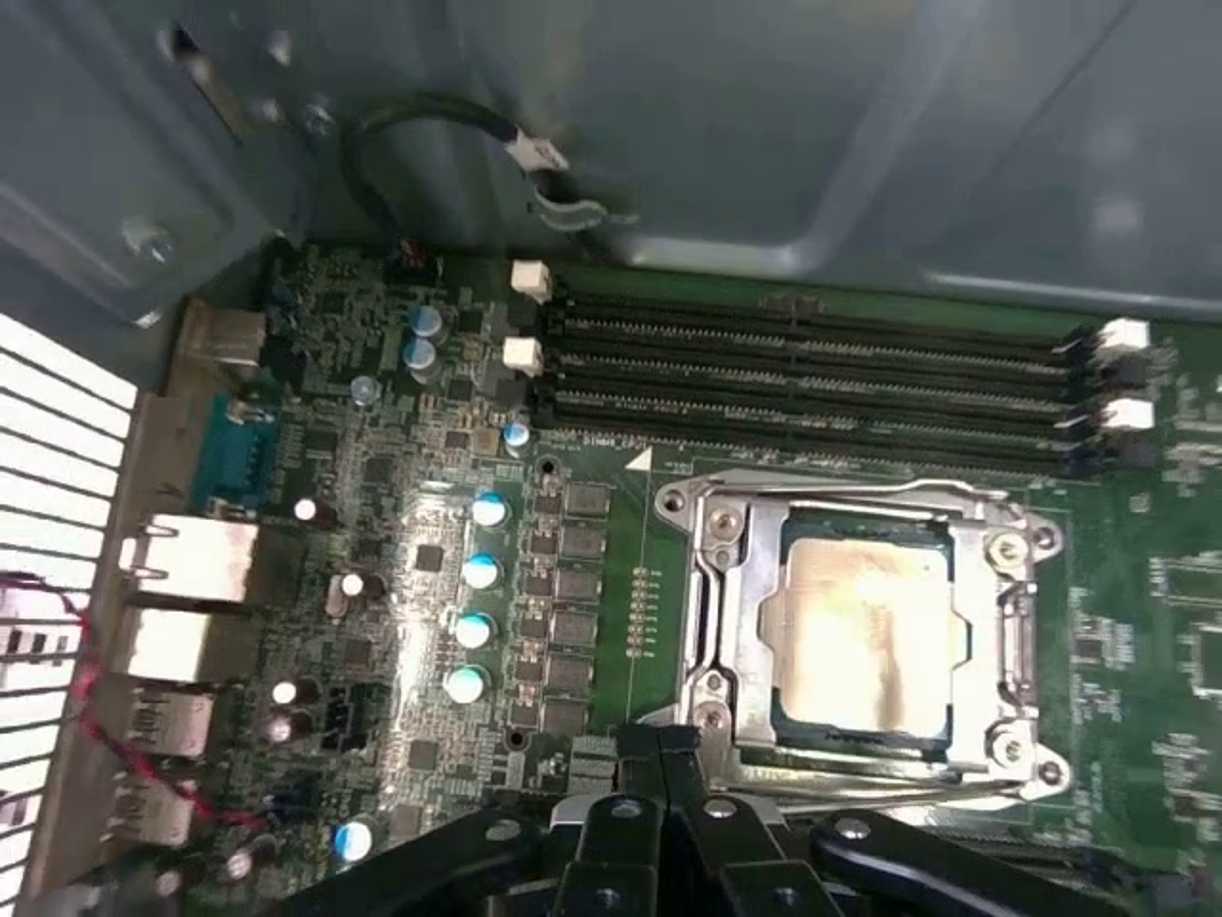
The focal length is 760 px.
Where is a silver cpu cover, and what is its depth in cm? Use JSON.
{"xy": [860, 619], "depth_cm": 17.7}
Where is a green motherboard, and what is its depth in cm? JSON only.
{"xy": [583, 553], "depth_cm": 18.1}
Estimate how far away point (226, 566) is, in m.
0.158
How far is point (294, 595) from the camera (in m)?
0.185
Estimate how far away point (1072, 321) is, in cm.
20.0
